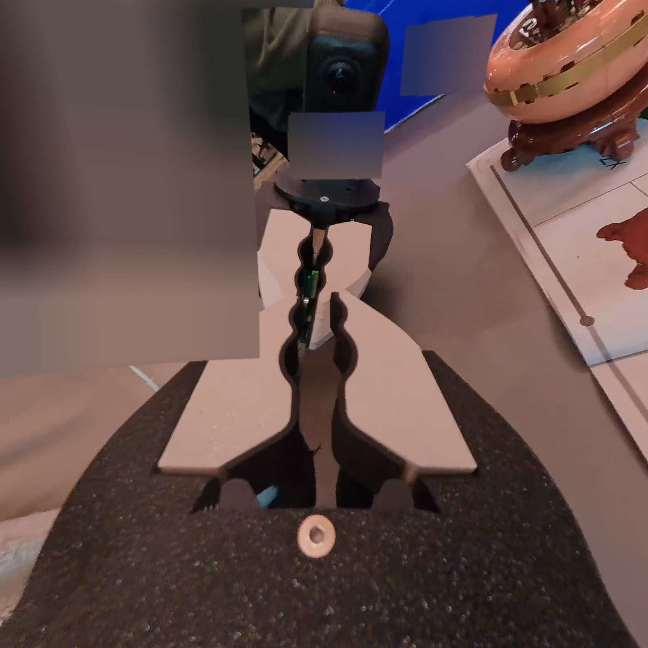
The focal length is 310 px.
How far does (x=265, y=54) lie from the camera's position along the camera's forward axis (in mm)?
650

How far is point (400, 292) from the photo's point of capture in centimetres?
24.4

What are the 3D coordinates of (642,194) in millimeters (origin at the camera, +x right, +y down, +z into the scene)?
(161, -66, 159)

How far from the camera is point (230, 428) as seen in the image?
0.070 m

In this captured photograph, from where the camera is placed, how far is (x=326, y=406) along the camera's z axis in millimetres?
237

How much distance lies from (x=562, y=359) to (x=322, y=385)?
15.7 centimetres

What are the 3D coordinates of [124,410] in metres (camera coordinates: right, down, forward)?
(-0.141, 0.061, 0.215)

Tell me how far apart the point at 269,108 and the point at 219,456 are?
3.252 ft

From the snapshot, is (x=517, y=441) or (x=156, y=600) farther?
(x=517, y=441)

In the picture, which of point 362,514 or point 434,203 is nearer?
point 362,514

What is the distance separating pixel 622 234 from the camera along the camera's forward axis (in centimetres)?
15.4

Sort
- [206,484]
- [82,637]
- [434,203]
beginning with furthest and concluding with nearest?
[434,203]
[206,484]
[82,637]

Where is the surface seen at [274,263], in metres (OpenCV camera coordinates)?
(-0.026, -0.032, 0.162)

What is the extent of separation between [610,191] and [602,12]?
81 mm

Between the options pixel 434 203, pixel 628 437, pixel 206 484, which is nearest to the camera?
pixel 206 484

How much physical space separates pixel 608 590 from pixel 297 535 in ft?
0.423

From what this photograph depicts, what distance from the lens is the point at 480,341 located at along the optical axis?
0.180 m

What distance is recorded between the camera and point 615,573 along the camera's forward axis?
10.8cm

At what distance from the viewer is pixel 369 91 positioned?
175 millimetres

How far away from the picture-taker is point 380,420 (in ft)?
0.240

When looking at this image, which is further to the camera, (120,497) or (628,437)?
(628,437)

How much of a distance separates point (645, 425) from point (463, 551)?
121mm

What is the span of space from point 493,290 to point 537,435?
8.6cm
